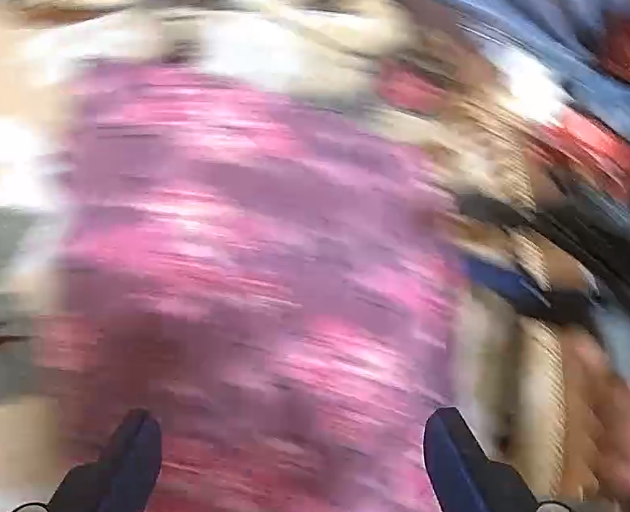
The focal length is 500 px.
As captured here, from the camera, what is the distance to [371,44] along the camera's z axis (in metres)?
0.480

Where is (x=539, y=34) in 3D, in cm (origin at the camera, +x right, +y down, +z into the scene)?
(32.2, -32.0, 61.1)

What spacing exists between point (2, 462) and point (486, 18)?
2.097 feet

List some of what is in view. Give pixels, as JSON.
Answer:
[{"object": "cloth", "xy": [251, 341]}]

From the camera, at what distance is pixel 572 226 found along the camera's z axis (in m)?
0.258

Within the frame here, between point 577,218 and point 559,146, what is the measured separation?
1.175ft

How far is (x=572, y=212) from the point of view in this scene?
0.256 m

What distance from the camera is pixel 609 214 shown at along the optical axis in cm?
24.4

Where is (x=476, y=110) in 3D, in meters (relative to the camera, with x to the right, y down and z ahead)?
(0.172, -0.157, 0.499)

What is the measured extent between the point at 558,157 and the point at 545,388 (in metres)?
0.304

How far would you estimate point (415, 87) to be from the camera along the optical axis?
0.485 meters

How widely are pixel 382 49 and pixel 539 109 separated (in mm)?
222

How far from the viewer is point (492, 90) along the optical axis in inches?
20.10

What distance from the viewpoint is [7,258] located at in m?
0.194

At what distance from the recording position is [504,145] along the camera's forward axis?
49.3cm
